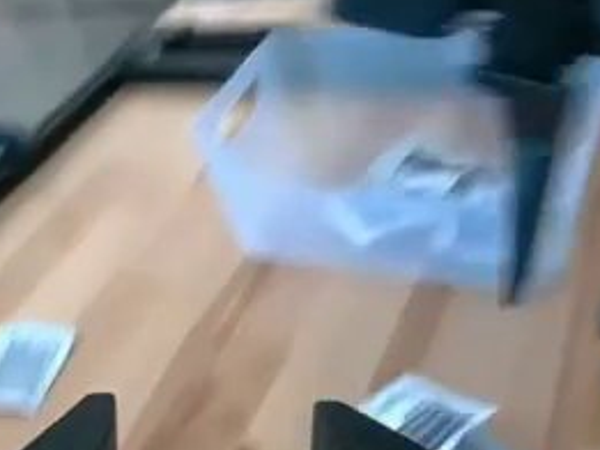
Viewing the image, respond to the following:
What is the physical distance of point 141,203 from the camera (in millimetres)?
507

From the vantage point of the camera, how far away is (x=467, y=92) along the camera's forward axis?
0.522 metres

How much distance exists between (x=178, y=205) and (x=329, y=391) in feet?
0.642

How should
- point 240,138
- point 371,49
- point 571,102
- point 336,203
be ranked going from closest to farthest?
point 571,102 < point 336,203 < point 240,138 < point 371,49

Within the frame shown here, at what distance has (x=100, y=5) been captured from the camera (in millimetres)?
3399

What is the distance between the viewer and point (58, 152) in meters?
0.584

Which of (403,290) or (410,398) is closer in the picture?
(410,398)

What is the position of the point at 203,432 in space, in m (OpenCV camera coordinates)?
(-0.045, 0.097, 0.340)

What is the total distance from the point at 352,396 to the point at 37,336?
0.184 meters

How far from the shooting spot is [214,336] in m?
0.392

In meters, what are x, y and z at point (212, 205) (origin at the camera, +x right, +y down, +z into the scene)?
(-0.059, -0.013, 0.491)

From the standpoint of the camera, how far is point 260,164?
1.604ft

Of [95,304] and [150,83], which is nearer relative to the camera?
[95,304]

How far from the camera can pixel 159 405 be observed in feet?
1.170

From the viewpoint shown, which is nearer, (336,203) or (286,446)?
(286,446)

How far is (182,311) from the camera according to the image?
41.1 centimetres

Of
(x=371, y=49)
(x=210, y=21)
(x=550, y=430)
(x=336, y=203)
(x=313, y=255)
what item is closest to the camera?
(x=550, y=430)

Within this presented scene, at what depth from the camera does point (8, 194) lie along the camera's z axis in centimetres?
54.3

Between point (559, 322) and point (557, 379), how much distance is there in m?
0.036

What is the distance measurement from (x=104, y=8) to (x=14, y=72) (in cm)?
59.3

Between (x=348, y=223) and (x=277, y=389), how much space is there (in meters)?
0.096

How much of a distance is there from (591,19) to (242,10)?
55.0 cm

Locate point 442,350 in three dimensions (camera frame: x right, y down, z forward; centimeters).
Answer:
(6.5, 6.0, 36.6)
